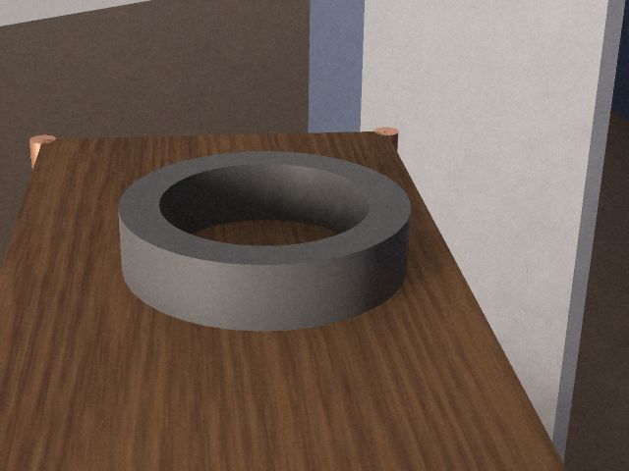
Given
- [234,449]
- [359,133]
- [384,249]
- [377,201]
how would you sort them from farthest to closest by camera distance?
1. [359,133]
2. [377,201]
3. [384,249]
4. [234,449]

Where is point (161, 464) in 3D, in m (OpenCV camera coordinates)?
(-0.041, 0.061, 0.291)

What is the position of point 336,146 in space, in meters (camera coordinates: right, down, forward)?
(0.010, -0.042, 0.518)

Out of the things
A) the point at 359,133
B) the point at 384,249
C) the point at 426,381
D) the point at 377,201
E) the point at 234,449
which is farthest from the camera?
the point at 359,133

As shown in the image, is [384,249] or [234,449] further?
[384,249]

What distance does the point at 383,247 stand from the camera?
0.366 metres

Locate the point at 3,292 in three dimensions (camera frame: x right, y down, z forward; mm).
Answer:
(-107, 20, 378)

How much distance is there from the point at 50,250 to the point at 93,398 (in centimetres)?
10.6

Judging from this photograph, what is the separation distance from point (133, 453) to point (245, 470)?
0.103 feet

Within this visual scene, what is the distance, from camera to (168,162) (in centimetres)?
49.6

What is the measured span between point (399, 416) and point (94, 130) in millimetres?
3757

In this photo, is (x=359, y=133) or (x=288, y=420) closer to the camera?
(x=288, y=420)

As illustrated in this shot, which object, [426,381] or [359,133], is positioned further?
[359,133]

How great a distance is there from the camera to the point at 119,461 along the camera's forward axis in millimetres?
292

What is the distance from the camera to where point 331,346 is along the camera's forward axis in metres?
0.348

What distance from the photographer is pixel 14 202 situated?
131.57 inches

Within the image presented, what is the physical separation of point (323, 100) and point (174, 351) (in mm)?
3073

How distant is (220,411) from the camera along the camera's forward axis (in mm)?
314

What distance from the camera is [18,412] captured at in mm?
312

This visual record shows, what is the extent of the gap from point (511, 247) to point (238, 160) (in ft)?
3.532

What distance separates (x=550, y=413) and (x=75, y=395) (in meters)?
1.257

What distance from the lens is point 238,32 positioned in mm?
5290

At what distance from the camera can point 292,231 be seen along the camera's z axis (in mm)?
429
